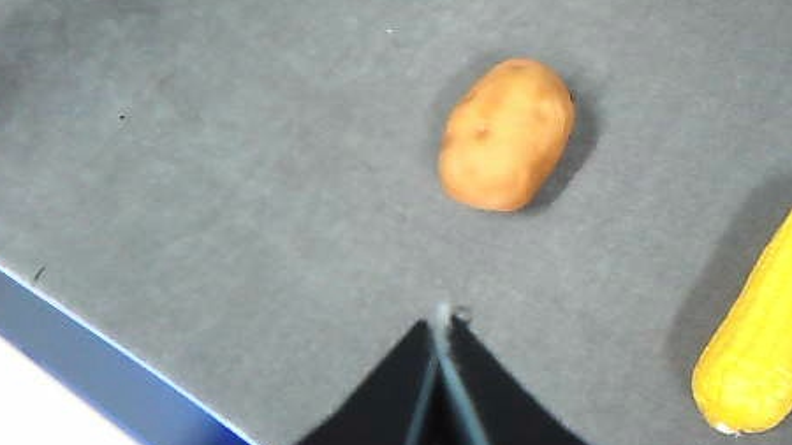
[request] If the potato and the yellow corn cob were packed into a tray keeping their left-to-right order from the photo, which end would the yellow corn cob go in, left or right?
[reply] Right
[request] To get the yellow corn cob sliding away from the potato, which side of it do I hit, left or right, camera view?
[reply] Left
